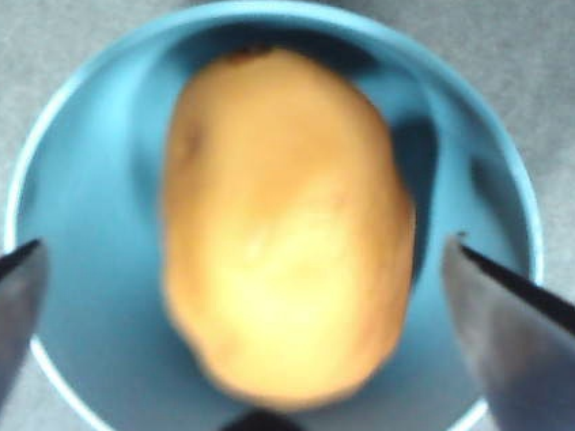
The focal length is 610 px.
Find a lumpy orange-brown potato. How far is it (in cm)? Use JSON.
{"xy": [290, 212], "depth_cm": 13.0}
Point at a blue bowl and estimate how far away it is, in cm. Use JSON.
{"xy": [84, 188], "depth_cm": 16.1}
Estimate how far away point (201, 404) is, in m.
0.17
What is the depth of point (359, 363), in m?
0.14
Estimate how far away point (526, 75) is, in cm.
17.8
